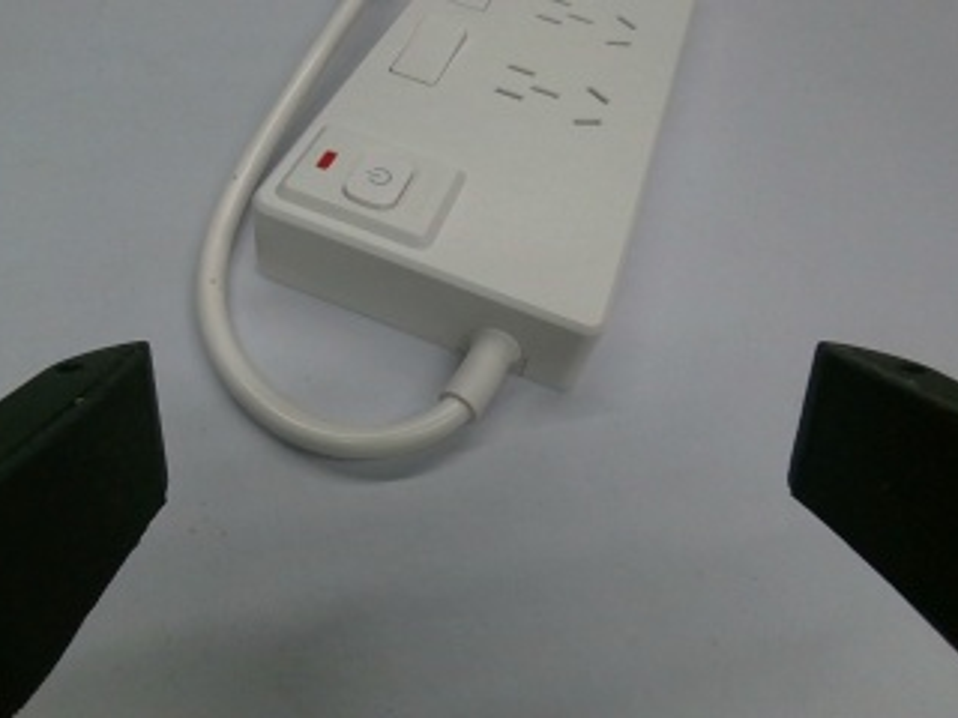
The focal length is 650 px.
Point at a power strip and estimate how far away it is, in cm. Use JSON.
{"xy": [450, 198], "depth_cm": 15.7}
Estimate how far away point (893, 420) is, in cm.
7.8
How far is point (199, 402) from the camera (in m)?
0.15
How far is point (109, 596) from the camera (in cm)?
12.4
